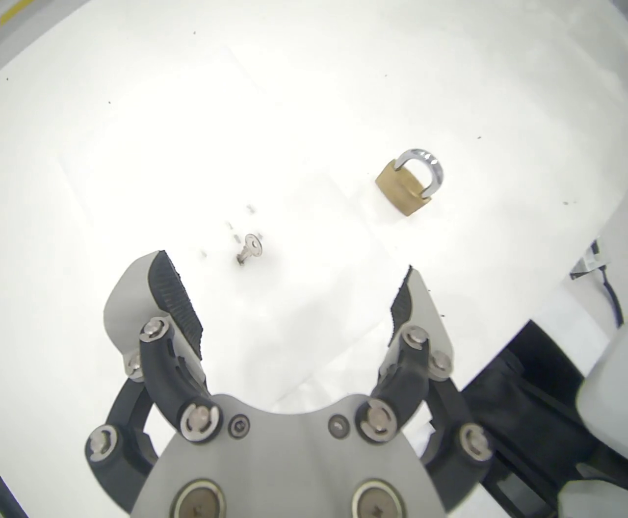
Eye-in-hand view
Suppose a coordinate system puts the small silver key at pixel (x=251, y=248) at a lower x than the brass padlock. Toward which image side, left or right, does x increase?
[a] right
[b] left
a
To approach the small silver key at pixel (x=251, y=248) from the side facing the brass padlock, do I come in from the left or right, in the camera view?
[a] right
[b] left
a
